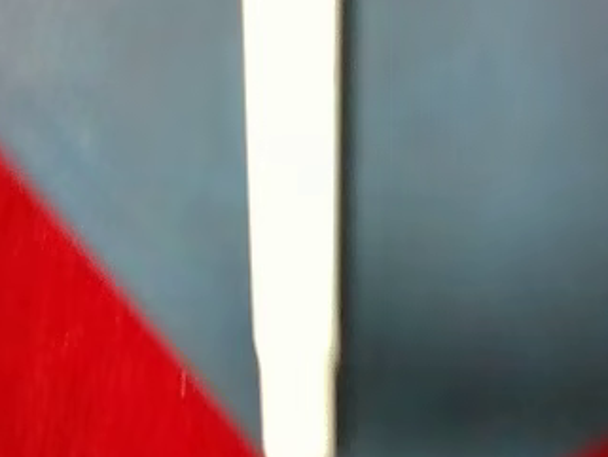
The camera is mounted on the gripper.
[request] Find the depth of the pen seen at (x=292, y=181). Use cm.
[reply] 21.8 centimetres
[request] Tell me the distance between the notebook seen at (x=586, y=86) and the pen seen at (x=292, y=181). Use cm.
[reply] 6.0 centimetres
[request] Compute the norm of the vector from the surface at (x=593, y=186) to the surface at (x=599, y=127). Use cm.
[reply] 1.2 centimetres
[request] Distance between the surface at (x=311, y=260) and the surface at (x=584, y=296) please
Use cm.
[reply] 5.8 centimetres
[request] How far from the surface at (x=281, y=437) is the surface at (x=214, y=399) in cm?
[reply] 1.8 centimetres
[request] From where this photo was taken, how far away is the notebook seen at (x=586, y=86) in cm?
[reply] 22.0 centimetres
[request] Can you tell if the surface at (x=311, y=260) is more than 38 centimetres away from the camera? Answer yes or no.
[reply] No
